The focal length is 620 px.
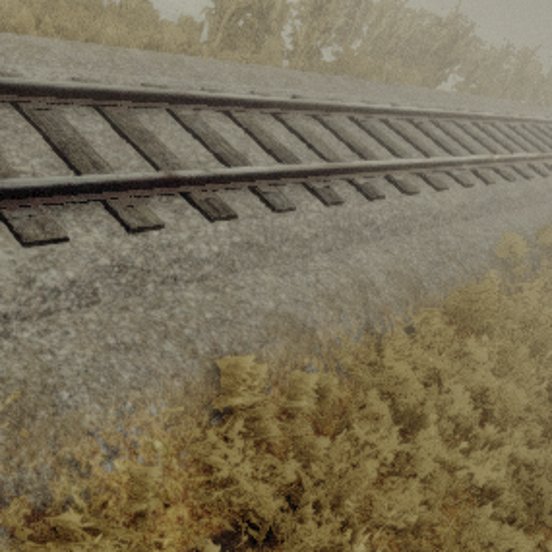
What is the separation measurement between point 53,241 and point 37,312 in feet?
2.27

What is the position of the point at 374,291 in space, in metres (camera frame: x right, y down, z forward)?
(1.08, 0.22, 6.98)

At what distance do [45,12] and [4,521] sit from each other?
25.6ft

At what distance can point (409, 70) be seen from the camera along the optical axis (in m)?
16.1

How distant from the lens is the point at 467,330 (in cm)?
761

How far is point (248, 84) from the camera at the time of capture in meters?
10.4

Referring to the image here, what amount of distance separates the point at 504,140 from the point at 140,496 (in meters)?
12.9

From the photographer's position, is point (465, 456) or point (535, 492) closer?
point (535, 492)

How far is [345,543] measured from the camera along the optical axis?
14.2 feet

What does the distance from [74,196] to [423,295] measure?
4186 mm

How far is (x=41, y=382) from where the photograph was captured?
12.9 feet

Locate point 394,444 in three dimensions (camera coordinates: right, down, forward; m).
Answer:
(0.98, 1.42, 5.04)

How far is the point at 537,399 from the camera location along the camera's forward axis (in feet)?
23.1

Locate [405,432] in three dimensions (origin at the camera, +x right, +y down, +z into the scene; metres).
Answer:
(1.31, 1.61, 6.15)

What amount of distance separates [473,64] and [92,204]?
16.7m

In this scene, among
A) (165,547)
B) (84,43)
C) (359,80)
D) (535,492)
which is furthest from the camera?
(359,80)

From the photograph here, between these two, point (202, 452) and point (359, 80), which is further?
point (359, 80)

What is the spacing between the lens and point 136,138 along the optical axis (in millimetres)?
6756

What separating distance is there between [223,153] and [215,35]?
5524 millimetres

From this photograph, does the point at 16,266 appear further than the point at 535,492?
No

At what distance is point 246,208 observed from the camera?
22.3 feet

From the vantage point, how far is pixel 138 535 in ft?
11.4

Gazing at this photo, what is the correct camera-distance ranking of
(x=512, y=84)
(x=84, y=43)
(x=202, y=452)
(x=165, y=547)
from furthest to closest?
(x=512, y=84)
(x=84, y=43)
(x=202, y=452)
(x=165, y=547)
